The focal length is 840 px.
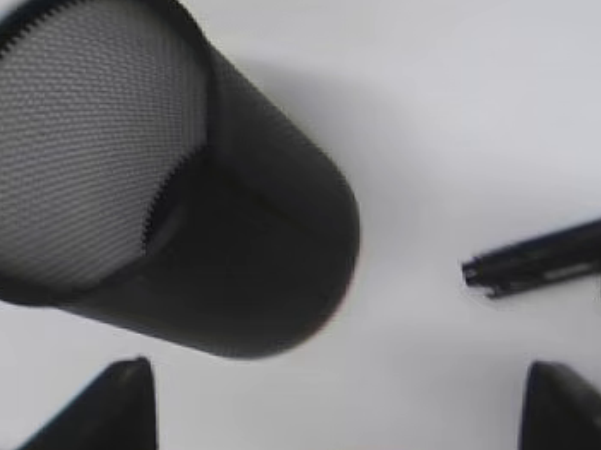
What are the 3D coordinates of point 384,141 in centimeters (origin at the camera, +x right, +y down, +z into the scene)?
(2.8, -2.8, 28.2)

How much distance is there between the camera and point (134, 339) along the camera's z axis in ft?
0.991

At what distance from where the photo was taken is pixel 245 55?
12.45 inches

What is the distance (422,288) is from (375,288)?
0.050ft

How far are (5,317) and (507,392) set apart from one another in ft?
0.631

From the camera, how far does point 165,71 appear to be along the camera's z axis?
0.235m

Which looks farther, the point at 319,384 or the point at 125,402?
the point at 319,384

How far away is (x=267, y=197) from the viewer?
0.678 ft

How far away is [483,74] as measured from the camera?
27.4cm

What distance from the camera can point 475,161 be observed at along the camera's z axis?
0.268 meters

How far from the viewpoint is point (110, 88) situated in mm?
241

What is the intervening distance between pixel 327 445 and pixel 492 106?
12.0 centimetres

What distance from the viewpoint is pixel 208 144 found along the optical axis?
0.626 feet

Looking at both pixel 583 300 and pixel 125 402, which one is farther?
pixel 583 300

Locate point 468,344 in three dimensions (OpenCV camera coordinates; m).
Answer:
(0.051, 0.036, 0.254)

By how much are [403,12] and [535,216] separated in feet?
0.290

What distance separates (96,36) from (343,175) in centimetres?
9.3

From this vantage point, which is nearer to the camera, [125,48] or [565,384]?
[565,384]

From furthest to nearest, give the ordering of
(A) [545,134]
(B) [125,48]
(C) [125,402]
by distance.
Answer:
(A) [545,134] → (B) [125,48] → (C) [125,402]

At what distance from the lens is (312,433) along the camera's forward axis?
0.875ft

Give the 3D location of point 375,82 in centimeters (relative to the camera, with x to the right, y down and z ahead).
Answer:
(2.6, -4.9, 29.0)

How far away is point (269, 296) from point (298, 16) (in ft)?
0.411

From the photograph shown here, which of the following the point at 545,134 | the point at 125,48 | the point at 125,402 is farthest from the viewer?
the point at 545,134
